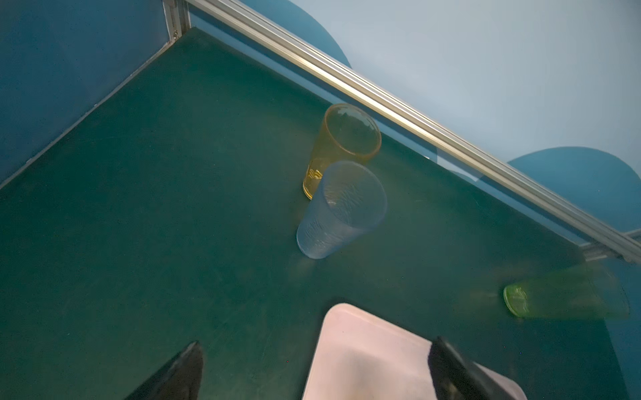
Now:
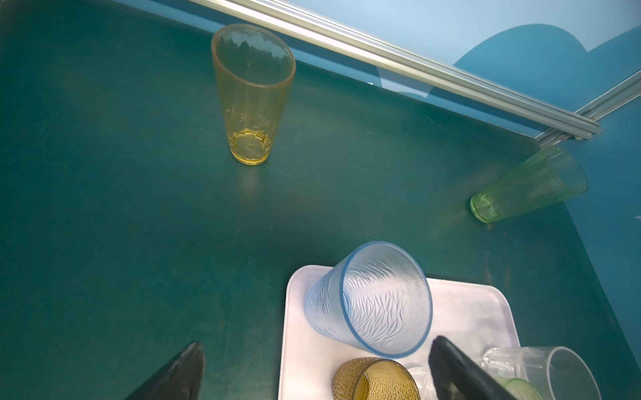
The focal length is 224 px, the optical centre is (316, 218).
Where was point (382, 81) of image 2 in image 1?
[438, 158]
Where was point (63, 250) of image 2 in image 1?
[167, 230]
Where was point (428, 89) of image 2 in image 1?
[478, 175]
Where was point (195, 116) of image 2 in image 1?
[281, 151]
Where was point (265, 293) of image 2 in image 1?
[304, 316]
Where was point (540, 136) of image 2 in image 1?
[586, 246]
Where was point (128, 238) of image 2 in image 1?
[212, 234]
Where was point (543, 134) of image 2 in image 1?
[589, 244]
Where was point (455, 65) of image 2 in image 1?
[509, 163]
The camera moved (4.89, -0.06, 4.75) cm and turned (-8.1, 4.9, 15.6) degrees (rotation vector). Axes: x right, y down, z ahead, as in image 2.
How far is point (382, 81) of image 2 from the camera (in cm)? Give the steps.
Match in image 1: (438, 158)
Lens distortion: small, but non-square pixels can throw off triangulation
Estimated depth ≈ 50.4 cm
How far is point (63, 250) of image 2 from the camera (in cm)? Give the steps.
Match in image 1: (167, 230)
Lens distortion: small
Corrected for the turn = (167, 230) rotated by (8.1, -4.9, -15.6) degrees = (145, 243)
Shift in x = 145 - 63 = 82 px
Pixels from centre = 145 - 316 = -171 px
Depth = (focal length × move right - pixels from centre × move ahead) / shift = (224 × 4.89 - (-171) × 4.75) / 82 = (1095.36 - (-812.25)) / 82 = 1907.61 / 82 = 23.3 cm
